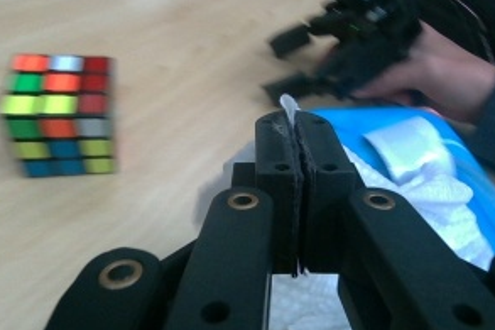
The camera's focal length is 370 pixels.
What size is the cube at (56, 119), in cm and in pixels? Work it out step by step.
True span ~ 7.5 cm
Edges: (54, 57), (58, 175)
Span in the image = sqrt((58 - 54)**2 + (175 - 57)**2) = 118 px
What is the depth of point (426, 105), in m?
0.314
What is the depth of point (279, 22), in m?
0.424
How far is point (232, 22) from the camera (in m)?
0.404
